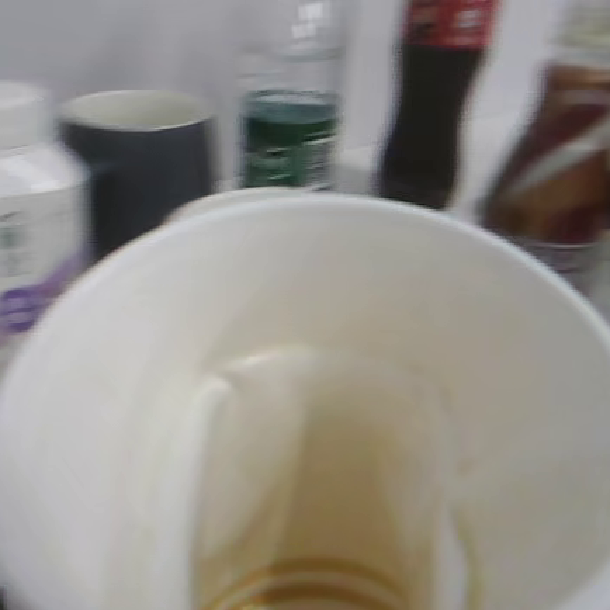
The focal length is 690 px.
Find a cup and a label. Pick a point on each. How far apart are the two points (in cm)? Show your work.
Cup: at (142, 141), depth ≈ 34.0 cm
Label: at (449, 24), depth ≈ 39.1 cm
Gap across the image ≈ 18.0 cm
Depth gap = 39.1 - 34.0 = 5.1 cm
Straight-line distance = √(gap across the image² + depth gap²) = √(18.0² + 5.1²) = 18.7 cm
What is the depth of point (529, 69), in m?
0.673
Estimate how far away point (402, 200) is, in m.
0.476
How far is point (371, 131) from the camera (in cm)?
59.3
